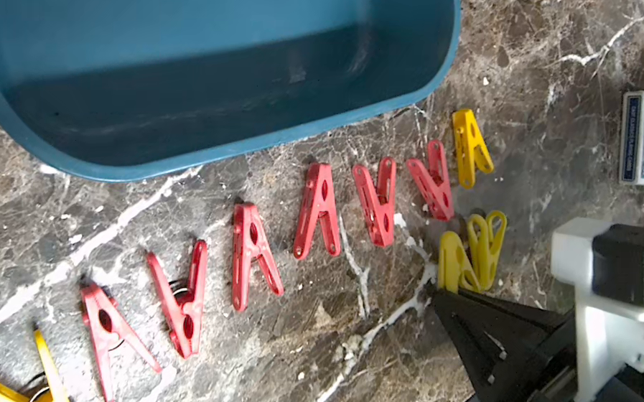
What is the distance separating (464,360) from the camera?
0.361m

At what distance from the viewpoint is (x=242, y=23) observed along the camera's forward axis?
262 mm

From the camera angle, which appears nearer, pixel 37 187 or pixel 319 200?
pixel 37 187

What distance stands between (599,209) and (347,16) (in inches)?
14.66

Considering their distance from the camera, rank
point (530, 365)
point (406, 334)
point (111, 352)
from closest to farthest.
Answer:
point (111, 352) < point (530, 365) < point (406, 334)

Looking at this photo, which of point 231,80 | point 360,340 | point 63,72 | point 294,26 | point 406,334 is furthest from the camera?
point 406,334

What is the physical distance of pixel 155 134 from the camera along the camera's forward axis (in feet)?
0.758

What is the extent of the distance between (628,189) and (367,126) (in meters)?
0.391

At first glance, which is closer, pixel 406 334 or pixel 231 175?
pixel 231 175

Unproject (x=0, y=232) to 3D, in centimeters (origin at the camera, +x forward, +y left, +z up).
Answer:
(20.0, 14.3, -1.3)

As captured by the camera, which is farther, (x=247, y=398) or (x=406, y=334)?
(x=406, y=334)

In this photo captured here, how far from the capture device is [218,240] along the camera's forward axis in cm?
26.8

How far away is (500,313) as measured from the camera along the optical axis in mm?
342

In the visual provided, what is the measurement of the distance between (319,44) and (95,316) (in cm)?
19.2

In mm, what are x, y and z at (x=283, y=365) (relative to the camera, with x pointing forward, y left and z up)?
(305, 26, -93)

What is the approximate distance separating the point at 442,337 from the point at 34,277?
29.8 centimetres

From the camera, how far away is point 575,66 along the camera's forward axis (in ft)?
1.612

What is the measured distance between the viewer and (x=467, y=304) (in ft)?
1.167

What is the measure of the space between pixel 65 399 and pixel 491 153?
0.350 m

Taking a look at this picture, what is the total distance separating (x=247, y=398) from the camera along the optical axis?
0.290 m

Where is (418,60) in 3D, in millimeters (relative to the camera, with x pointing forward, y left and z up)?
(282, -54, 76)

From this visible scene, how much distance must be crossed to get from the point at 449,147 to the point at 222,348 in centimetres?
22.3

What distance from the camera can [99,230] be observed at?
8.95 inches
